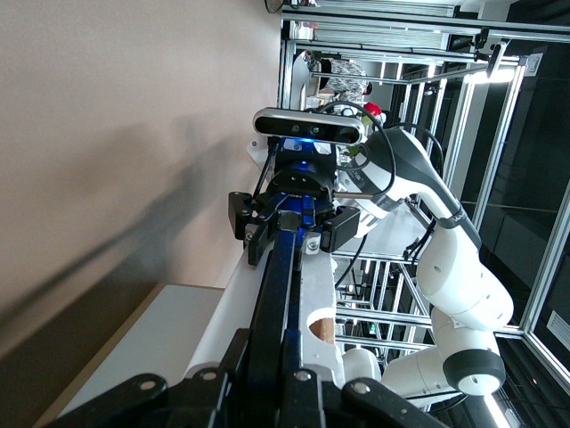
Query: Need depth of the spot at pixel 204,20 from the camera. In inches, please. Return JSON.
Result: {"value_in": 18.8}
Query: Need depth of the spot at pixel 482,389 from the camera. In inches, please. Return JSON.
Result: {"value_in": 22.4}
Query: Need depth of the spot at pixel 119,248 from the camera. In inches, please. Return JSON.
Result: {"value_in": 12.9}
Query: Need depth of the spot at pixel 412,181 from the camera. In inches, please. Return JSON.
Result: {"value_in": 20.5}
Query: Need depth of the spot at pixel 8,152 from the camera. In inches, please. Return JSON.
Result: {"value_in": 7.7}
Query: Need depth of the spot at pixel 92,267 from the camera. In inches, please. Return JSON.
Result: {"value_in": 11.3}
